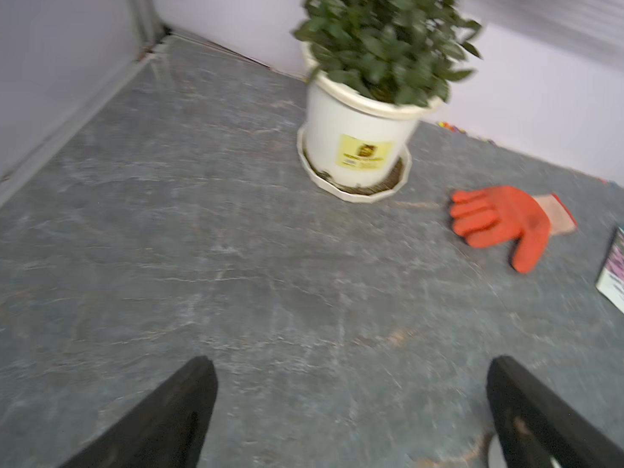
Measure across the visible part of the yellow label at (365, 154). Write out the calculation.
True span: about 6.0 cm
Edge pixels: (337, 150), (386, 157)
Span in the image = sqrt((386 - 337)^2 + (157 - 150)^2) = 49 px
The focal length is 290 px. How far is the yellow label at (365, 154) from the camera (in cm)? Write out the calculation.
Distance = focal length * true span / span in the image = 290 * 6.0 / 49 = 35.5 cm
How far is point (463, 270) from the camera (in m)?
0.373
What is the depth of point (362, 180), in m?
0.384
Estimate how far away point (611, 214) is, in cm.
51.0
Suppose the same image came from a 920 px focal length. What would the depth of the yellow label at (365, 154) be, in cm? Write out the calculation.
Distance = focal length * true span / span in the image = 920 * 6.0 / 49 = 112.7 cm
